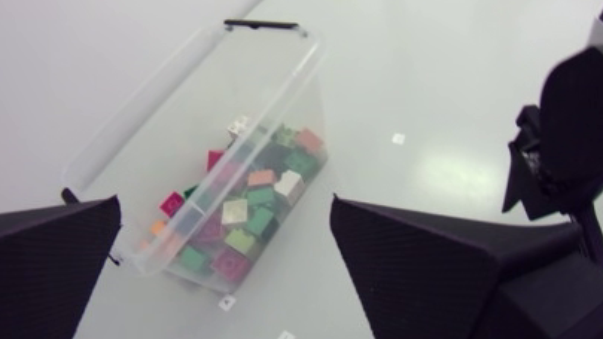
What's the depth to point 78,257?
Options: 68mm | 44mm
68mm
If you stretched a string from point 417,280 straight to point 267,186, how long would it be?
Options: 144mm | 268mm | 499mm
268mm
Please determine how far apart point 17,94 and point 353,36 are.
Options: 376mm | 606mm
606mm
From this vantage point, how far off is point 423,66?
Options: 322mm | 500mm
500mm
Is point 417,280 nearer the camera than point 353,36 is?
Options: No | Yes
Yes
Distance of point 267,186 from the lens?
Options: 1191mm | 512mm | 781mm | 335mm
335mm
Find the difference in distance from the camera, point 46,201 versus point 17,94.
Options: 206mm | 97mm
97mm
